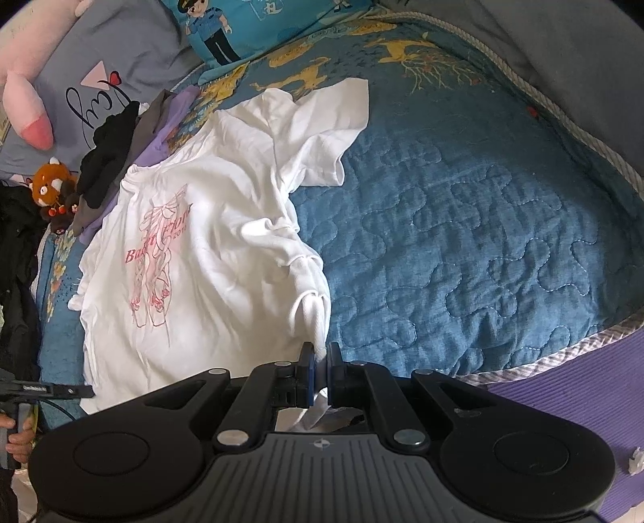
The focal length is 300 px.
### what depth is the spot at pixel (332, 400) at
0.092 m

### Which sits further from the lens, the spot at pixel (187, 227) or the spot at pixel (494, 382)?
The spot at pixel (187, 227)

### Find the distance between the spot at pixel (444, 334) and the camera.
0.172 m

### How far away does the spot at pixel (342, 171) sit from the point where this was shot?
0.236 m

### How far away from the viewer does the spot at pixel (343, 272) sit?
0.208 m

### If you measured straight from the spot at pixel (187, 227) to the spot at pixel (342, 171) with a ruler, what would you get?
0.156 m

